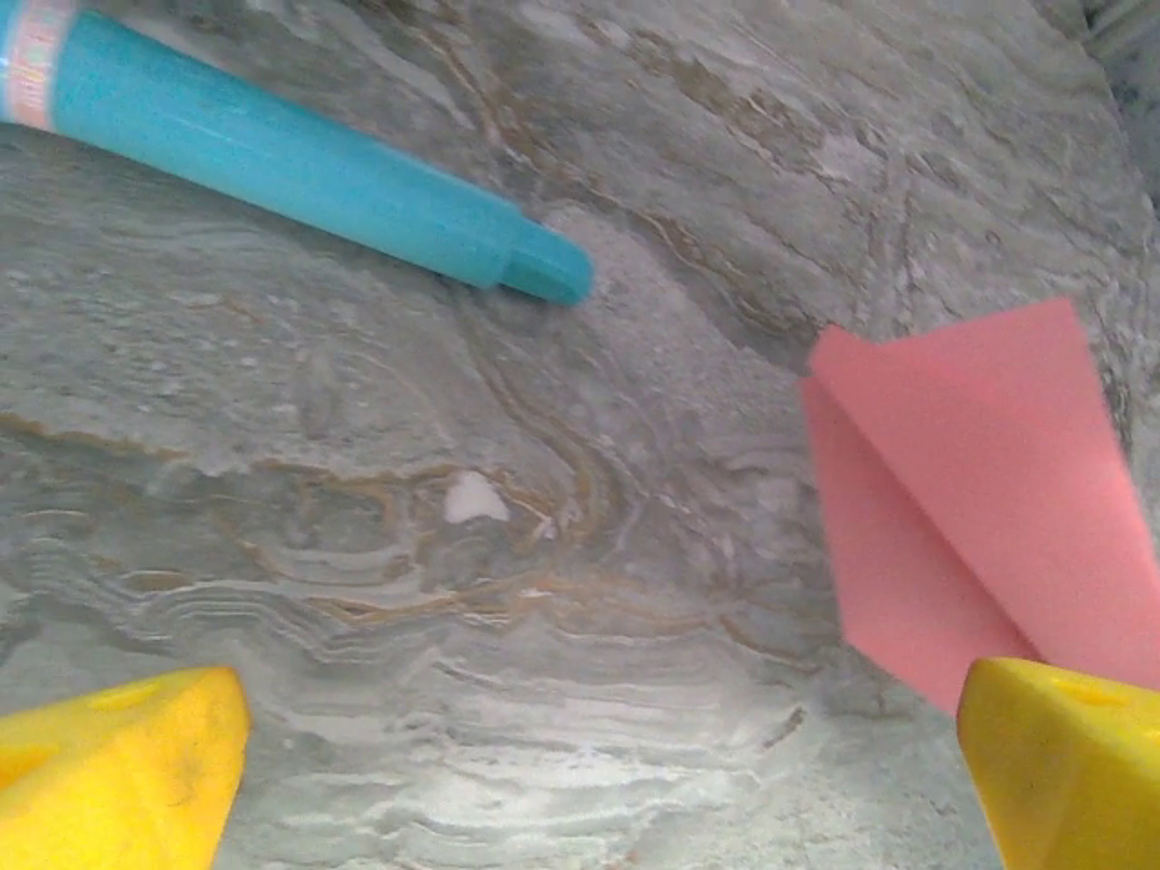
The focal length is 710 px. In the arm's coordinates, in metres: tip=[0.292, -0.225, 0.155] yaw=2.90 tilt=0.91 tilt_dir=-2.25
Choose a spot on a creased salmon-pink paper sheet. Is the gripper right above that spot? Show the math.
Creased salmon-pink paper sheet: at (985, 517)
Spot straight below the gripper: (375, 697)
Gap right in the image ≈ 0.164 m
Gap up in the image ≈ 0.054 m
Image right, in the arm's axes = (cos(yaw), sin(yaw)) = (cos(2.90), sin(2.90)) = (-0.971, 0.239)
Image up, in the arm's axes = (-sin(yaw), cos(yaw)) = (-0.239, -0.971)
Move = gap right · image right + gap up · image up = 0.164 · (-0.971, 0.239) + 0.054 · (-0.239, -0.971) = (-0.172, -0.013) m
New position = tip + move = (0.292, -0.225) + (-0.172, -0.013) = (0.120, -0.238) m
Length of the move = √((-0.172)² + (-0.013)²) = 0.172 m
Lined up (within 0.02 m)? 0.172 ≥ 0.02, so no
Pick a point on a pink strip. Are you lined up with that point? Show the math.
Pink strip: at (38, 64)
Spot straight below the gripper: (375, 697)
Gap right in the image ≈ -0.110 m
Gap up in the image ≈ 0.152 m
Image right, in the arm's axes = (cos(yaw), sin(yaw)) = (cos(2.90), sin(2.90)) = (-0.971, 0.239)
Image up, in the arm's axes = (-sin(yaw), cos(yaw)) = (-0.239, -0.971)
Move = gap right · image right + gap up · image up = -0.110 · (-0.971, 0.239) + 0.152 · (-0.239, -0.971) = (0.070, -0.174) m
New position = tip + move = (0.292, -0.225) + (0.070, -0.174) = (0.362, -0.399) m
Length of the move = √(0.070² + (-0.174)²) = 0.188 m
Lined up (within 0.02 m)? 0.188 ≥ 0.02, so no
